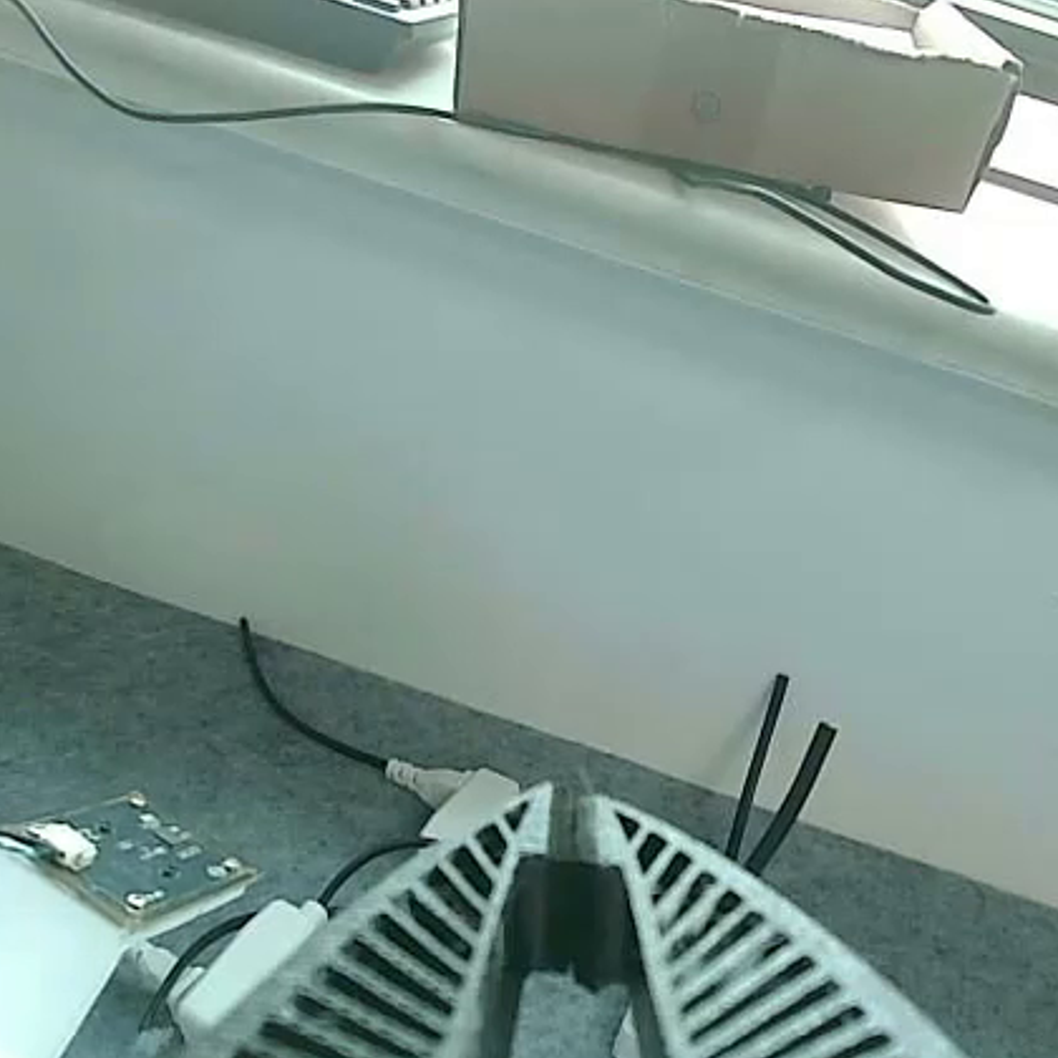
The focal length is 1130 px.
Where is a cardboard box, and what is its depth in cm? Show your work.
Location: (845, 89)
Endpoints: (462, 26), (1006, 116)
Span in the image = sqrt((1006 - 462)^2 + (116 - 26)^2) = 551 px
Real span ≈ 18.3 cm
Depth = focal length * real span / span in the image = 1130 * 18.3 / 551 = 37.5 cm
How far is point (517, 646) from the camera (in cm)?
52.1
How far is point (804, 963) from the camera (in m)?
0.098
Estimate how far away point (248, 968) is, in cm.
38.2
